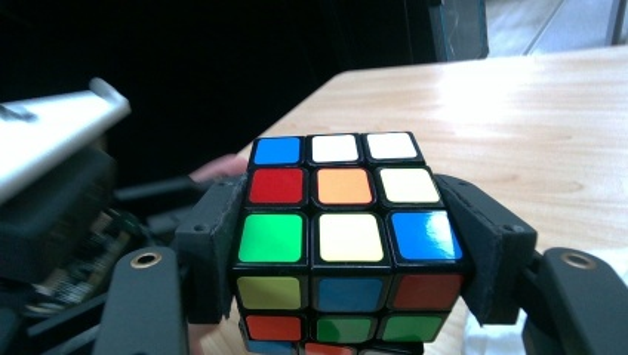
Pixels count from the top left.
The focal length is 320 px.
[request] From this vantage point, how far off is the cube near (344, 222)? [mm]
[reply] 84 mm.
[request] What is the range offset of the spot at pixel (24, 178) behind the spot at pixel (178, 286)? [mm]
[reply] 24 mm.
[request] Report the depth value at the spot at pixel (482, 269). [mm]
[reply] 73 mm.
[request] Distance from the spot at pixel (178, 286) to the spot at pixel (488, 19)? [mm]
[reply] 2990 mm.
